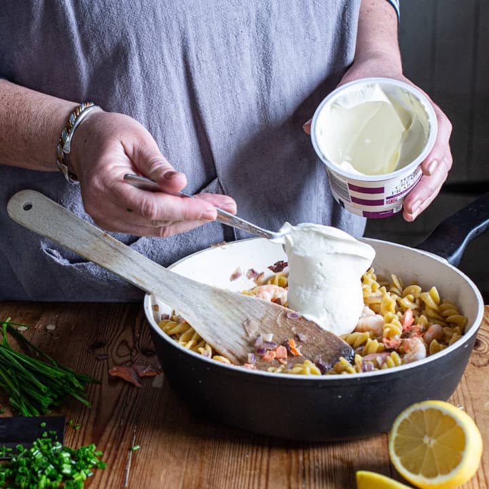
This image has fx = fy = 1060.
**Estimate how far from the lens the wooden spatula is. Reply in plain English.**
The range from the camera to the wooden spatula is 80.6 centimeters.

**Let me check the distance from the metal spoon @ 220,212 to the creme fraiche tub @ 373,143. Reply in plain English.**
The vector from the metal spoon @ 220,212 to the creme fraiche tub @ 373,143 has a length of 14.2 centimeters.

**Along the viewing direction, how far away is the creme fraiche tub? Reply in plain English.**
The creme fraiche tub lies at roughly 82.1 centimeters from the camera.

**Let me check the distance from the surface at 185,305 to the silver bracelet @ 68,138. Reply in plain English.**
Going straight from the surface at 185,305 to the silver bracelet @ 68,138 covers 15.5 centimeters.

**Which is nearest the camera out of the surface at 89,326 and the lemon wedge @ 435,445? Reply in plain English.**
Of the two, the surface at 89,326 and the lemon wedge @ 435,445, the one nearest the camera is the lemon wedge @ 435,445.

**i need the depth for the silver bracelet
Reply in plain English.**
The depth at the silver bracelet is 80.5 centimeters.

